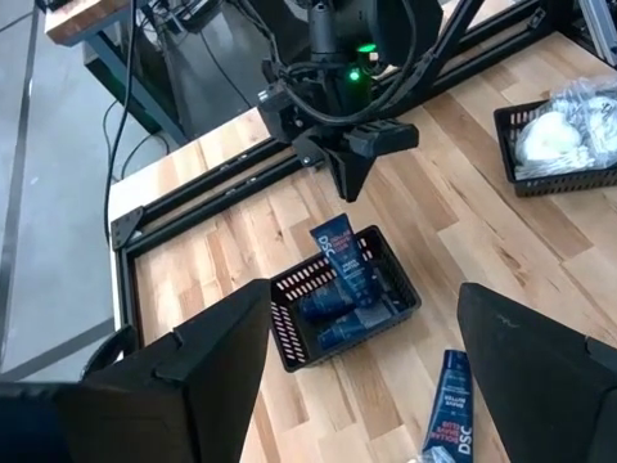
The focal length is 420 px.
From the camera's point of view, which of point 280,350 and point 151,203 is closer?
point 280,350

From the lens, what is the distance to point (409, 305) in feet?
1.408

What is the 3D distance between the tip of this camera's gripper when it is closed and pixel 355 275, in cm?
35.1

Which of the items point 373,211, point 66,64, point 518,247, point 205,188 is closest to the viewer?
point 518,247

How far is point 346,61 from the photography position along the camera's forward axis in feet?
1.245

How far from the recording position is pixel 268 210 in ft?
2.043

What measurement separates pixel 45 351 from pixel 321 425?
6.148 ft

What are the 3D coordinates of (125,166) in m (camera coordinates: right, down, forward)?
(-0.988, -0.351, 2.296)

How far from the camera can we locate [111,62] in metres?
1.580

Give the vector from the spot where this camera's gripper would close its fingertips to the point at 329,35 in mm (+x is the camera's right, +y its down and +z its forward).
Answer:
(3, -190, 251)

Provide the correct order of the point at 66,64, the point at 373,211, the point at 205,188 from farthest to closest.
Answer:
the point at 66,64 → the point at 205,188 → the point at 373,211

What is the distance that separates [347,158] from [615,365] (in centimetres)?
37.6

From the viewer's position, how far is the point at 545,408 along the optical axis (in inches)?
2.69

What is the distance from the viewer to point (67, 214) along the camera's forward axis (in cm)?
235.1

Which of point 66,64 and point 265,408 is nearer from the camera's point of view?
point 265,408

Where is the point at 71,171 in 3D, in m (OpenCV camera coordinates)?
(-1.423, -0.360, 2.559)

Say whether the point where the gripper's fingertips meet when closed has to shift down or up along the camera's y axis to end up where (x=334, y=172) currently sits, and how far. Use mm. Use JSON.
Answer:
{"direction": "up", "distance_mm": 85}

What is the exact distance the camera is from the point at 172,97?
219.1cm

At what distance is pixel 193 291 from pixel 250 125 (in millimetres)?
307

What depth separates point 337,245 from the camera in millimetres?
463

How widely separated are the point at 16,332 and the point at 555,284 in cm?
231.0

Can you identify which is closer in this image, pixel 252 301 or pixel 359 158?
pixel 252 301

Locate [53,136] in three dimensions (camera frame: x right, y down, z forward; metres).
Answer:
(-1.709, -0.634, 2.859)

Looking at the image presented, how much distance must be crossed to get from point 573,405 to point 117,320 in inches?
24.36

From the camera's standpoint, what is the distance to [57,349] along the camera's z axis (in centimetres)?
184.9

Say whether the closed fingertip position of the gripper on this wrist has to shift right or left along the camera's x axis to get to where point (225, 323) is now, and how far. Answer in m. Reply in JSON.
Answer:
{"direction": "left", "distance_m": 0.031}

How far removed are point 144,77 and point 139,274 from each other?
1449 mm
